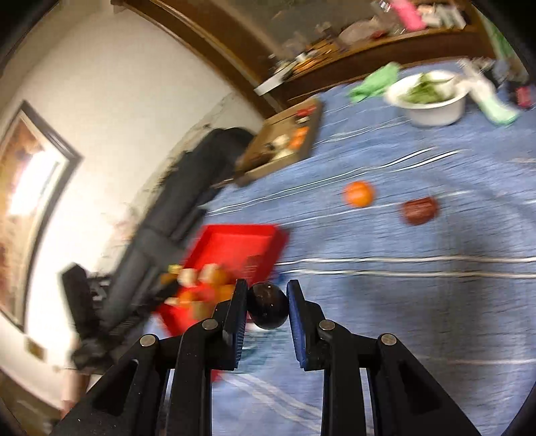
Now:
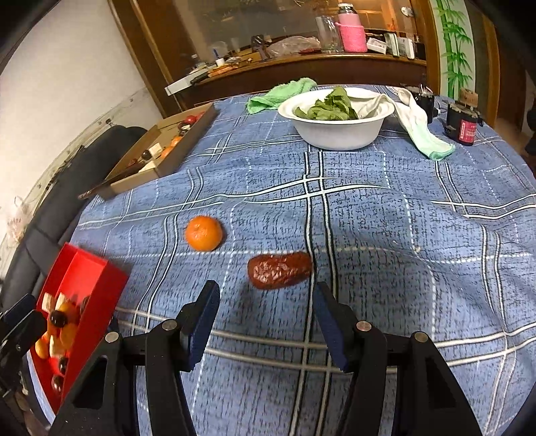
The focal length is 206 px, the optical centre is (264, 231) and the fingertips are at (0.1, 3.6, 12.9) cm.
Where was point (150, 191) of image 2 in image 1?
[291, 173]
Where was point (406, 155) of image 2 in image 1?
[483, 125]
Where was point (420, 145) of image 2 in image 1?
[492, 115]
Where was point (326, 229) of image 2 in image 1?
[443, 183]
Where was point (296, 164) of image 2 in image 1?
[409, 141]
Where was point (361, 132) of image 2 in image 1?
[450, 111]
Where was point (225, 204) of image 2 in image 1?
[366, 174]
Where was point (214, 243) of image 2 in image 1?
[370, 201]
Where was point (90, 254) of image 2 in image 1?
[248, 225]
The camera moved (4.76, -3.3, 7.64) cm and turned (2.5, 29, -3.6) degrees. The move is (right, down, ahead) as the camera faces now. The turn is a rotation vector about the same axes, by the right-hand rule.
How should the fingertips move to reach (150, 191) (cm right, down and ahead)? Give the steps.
Same point in image 1: (291, 173)
Lens distortion: too large to triangulate
Depth by eye ≈ 29.0 cm
Right of the camera ≈ -18.3 cm
Down from the camera ≈ -6.4 cm
From the fingertips = (right, down, depth) - fingertips = (-18.3, -6.4, 29.0) - (0.1, 3.6, 12.9) = (-18.4, -10.0, 16.1) cm
Would the fingertips close on that exact spot? no
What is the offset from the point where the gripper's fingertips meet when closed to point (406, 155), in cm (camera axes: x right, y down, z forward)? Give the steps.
Same point in image 1: (483, 125)
Lens distortion: too large to triangulate
Depth by eye ≈ 18.5 cm
Right of the camera ≈ 16.4 cm
Down from the camera ≈ -8.8 cm
From the fingertips = (right, down, depth) - fingertips = (16.4, -8.8, 18.5) - (0.1, 3.6, 12.9) = (16.3, -12.4, 5.6) cm
Would the fingertips close on that exact spot? no
